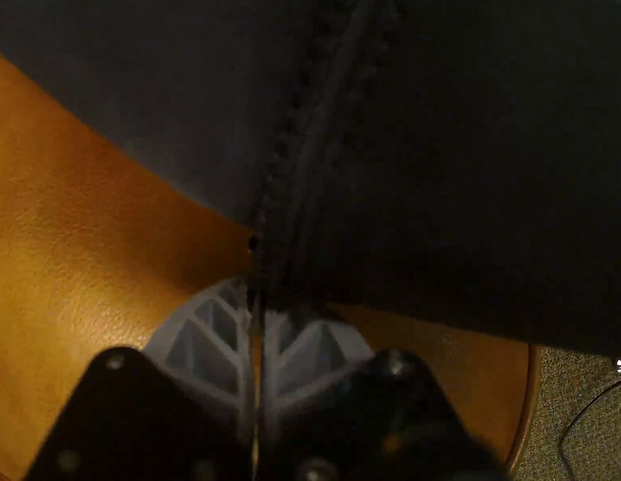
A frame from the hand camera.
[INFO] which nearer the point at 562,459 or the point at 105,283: point at 105,283
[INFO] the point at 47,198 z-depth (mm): 134
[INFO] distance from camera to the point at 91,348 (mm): 134
